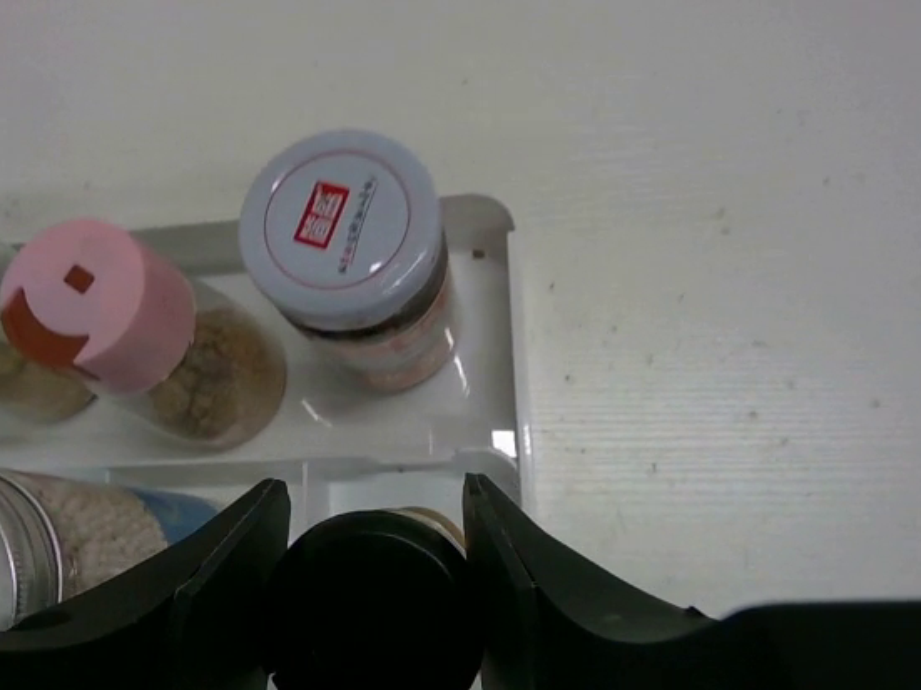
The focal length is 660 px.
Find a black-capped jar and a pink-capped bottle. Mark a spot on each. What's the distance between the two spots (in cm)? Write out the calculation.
Black-capped jar: at (370, 627), depth ≈ 11.4 cm
Pink-capped bottle: at (96, 304), depth ≈ 18.6 cm
Offset across the image ≈ 10.5 cm
Depth offset = 18.6 - 11.4 = 7.2 cm
Distance = √(offset across the image² + depth offset²) = √(10.5² + 7.2²) = 12.7 cm
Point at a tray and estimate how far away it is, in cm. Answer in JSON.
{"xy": [508, 391], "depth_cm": 27.0}
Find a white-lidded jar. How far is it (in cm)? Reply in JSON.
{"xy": [341, 216], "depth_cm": 19.3}
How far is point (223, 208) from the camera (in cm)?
31.3
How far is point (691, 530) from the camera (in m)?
0.25
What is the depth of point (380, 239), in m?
0.19
